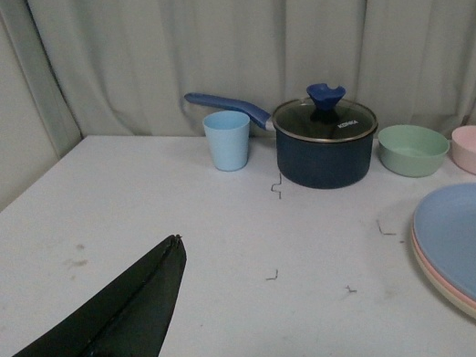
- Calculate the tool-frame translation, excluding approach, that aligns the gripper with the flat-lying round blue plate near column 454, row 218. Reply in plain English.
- To line the gripper up with the flat-lying round blue plate near column 454, row 218 in its own frame, it should move 21.2 cm right and 24.1 cm down.
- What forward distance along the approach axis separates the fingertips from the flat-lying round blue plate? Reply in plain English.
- Depth-wise, along the approach, the flat-lying round blue plate lies in front of the fingers by 30.8 cm.
